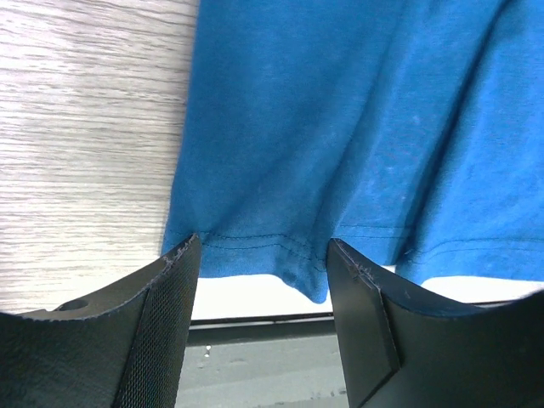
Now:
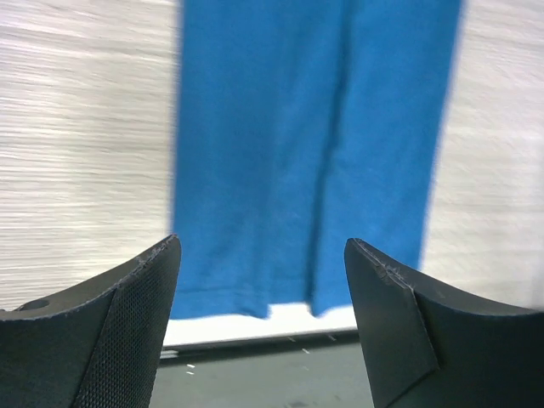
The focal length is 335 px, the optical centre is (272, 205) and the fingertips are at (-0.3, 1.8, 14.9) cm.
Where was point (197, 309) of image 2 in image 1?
[218, 265]
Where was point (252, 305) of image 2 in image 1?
[299, 271]
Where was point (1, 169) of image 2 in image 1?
out of view
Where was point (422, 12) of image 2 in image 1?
out of view
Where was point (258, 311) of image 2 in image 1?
[306, 283]
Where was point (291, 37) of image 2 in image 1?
out of view
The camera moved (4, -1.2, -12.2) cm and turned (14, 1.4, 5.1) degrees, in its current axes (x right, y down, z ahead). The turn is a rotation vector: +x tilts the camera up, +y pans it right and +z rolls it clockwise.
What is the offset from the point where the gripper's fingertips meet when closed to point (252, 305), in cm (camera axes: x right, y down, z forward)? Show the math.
Match in image 1: (299, 271)
Lens distortion: small
Without the rotation = (299, 271) rotated by (-14, -1.4, -5.1) degrees = (303, 359)
Shift in y = 359 - 305 = 54 px
Pixels from centre = 359 - 205 = 154 px
Depth = (focal length * move down - pixels from centre * move ahead) / shift = (335 * (-1.2) - 154 * (-12.2)) / 54 = (-402 - (-1878.8)) / 54 = 1476.8 / 54 = 27.3 cm
Right of the camera = (x - centre x) * depth / focal length = (252 - 272) * 27.3 / 335 = -1.6 cm
Down from the camera = (y - centre y) * depth / focal length = (305 - 205) * 27.3 / 335 = 8.1 cm
Offset = (right, down, depth) - fingertips = (-1.6, 8.1, 27.3) - (-0.3, 1.8, 14.9) = (-1.3, 6.3, 12.4) cm
Is that point where the fingertips would close? no
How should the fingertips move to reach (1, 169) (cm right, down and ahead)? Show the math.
Match in image 1: out of view, so can't triangulate
Depth by eye ~ 21.7 cm
Right of the camera ~ -17.9 cm
Down from the camera ~ -2.4 cm
Offset = (right, down, depth) - fingertips = (-17.9, -2.4, 21.7) - (-0.3, 1.8, 14.9) = (-17.6, -4.2, 6.8) cm
Is that point where the fingertips would close? no
